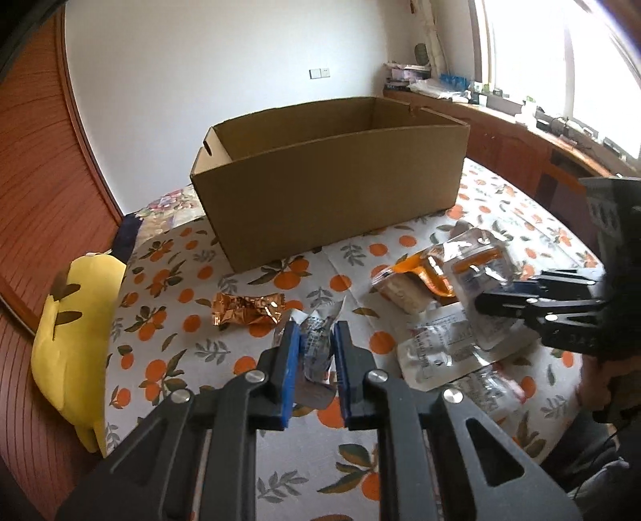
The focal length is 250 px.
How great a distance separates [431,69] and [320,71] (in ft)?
3.121

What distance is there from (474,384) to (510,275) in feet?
0.319

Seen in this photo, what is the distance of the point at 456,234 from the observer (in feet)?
0.859

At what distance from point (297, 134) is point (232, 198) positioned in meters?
0.259

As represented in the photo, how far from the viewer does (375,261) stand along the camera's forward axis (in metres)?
0.252

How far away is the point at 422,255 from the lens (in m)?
0.228

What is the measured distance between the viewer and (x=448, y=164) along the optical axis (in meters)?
0.249

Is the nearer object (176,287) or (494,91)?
(176,287)

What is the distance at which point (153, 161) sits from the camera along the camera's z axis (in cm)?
151.1

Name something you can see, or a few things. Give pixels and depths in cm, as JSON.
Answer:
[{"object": "silver packet", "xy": [317, 349], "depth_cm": 11.7}, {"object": "box", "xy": [333, 192], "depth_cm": 22.9}]

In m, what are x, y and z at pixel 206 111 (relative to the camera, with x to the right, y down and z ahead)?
(-0.845, -1.160, 1.450)

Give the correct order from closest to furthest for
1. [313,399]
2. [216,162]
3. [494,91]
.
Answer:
[313,399]
[216,162]
[494,91]

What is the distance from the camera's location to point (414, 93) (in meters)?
1.475

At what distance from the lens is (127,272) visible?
0.296m

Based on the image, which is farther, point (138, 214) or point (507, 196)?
point (138, 214)

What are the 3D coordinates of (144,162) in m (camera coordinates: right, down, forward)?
(-1.386, -0.825, 1.474)

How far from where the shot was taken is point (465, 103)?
1.162m

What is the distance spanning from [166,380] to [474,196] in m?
0.468
